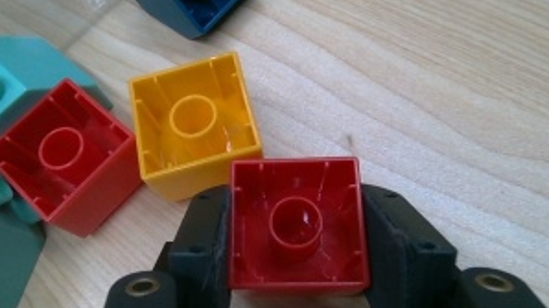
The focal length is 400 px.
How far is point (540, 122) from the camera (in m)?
0.120
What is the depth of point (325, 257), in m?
0.092
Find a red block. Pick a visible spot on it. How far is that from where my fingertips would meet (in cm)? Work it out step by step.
Where the fingertips would meet: pixel (292, 219), depth ~ 11.2 cm
Red block: pixel (61, 155), depth ~ 11.4 cm
Ahead = object depth - fingertip depth = 11.4 - 11.2 = 0.2 cm
Right of the fingertips ~ -6.6 cm
Down from the fingertips ~ -1.8 cm
Straight-line distance = sqrt(ahead**2 + right**2 + down**2) = sqrt(0.2**2 + (-6.6)**2 + (-1.8)**2) = 6.8 cm
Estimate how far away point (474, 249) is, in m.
0.109
